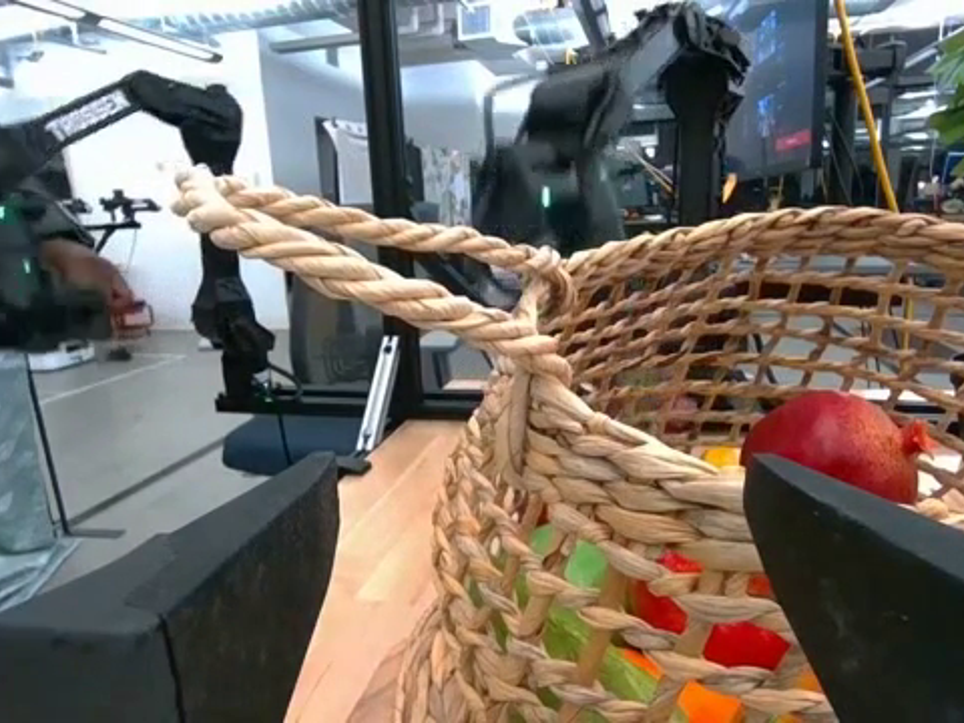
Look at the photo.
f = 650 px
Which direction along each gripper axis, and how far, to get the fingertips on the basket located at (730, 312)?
Right by 13.7 centimeters; down by 5.5 centimeters; forward by 29.5 centimeters
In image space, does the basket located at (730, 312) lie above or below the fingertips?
Above
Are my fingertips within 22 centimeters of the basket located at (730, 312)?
No
